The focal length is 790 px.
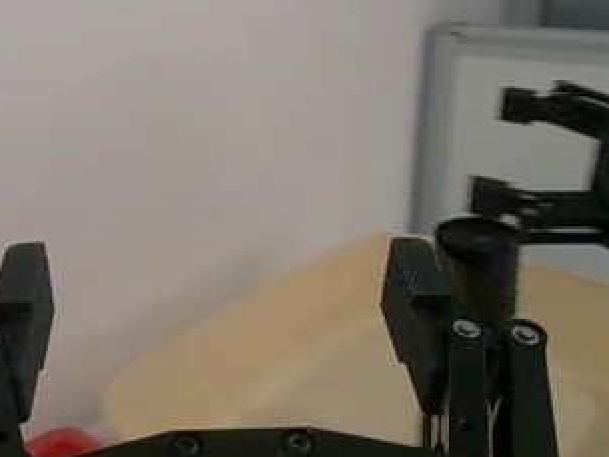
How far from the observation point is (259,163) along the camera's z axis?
66.9cm

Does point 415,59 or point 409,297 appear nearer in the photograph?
point 409,297

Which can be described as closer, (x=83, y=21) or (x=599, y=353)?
(x=83, y=21)

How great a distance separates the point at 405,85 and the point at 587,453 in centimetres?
46.7

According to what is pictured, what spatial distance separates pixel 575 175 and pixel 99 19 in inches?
22.61

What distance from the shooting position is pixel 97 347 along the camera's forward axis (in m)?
0.542

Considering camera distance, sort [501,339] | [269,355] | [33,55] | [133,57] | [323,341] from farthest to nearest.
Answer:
[323,341], [269,355], [133,57], [33,55], [501,339]

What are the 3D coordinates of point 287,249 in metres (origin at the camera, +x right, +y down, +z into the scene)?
(-0.017, 0.019, 0.740)

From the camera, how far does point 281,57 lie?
26.14 inches

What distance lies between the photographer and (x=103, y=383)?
1.828 ft

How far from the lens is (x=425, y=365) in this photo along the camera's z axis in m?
0.157

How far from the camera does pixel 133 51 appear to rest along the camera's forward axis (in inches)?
20.12

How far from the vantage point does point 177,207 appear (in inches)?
23.11

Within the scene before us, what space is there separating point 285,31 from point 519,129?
1.124 feet

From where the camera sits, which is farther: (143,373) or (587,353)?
(587,353)

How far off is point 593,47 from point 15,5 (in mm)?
606

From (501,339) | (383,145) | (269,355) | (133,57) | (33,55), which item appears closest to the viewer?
(501,339)

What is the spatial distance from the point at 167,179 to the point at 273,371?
0.530 feet

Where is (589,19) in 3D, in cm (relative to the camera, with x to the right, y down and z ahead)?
(37.3, -27.7, 107.8)

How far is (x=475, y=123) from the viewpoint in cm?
91.1

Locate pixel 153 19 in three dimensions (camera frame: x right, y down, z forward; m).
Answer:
(-0.102, -0.141, 0.520)

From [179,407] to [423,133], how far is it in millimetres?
549

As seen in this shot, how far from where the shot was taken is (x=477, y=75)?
89.4 cm
